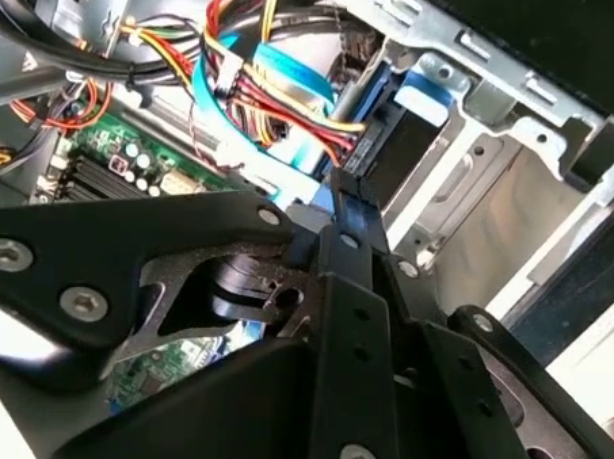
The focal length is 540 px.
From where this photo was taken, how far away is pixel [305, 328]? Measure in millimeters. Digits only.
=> 93
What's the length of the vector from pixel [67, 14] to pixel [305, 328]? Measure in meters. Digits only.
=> 0.249
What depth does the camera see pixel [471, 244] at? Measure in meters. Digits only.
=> 0.305
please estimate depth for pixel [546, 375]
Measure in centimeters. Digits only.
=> 11.2
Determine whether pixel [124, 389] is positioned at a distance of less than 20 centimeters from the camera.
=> no
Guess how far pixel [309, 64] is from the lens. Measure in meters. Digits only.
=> 0.312
